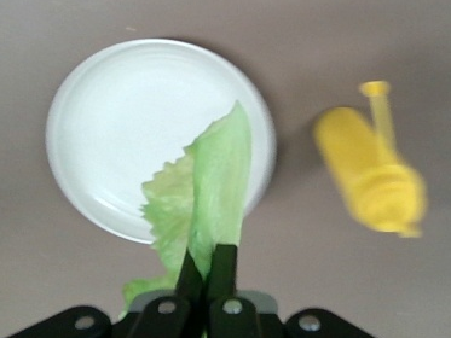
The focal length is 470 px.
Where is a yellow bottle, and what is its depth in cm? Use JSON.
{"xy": [382, 191], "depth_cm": 30.5}
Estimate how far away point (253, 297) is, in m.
0.127
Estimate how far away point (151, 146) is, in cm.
44.6
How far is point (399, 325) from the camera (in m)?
0.523
